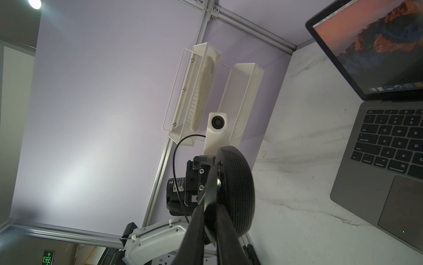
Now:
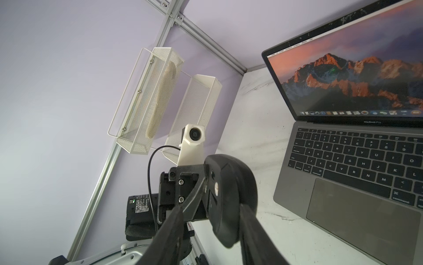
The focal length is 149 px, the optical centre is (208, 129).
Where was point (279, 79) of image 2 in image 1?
[333, 51]
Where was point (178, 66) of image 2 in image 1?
[216, 59]
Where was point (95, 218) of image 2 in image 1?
[159, 198]
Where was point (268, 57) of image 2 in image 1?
[313, 27]
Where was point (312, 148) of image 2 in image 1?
[390, 135]
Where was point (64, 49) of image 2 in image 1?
[127, 64]
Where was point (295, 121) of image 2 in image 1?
[363, 101]
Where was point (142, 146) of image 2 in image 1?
[188, 138]
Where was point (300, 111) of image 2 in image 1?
[370, 87]
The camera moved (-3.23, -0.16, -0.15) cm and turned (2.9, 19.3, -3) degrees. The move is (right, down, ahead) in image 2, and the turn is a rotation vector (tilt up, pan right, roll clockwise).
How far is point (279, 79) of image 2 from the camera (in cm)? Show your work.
Match in image 1: (333, 51)
Lens distortion: small, but non-square pixels can throw off triangulation
Depth by eye ~ 35.4 cm
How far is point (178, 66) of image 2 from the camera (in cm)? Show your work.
Match in image 1: (216, 59)
Lens distortion: small, but non-square pixels can throw off triangulation
Depth by eye ~ 49.8 cm
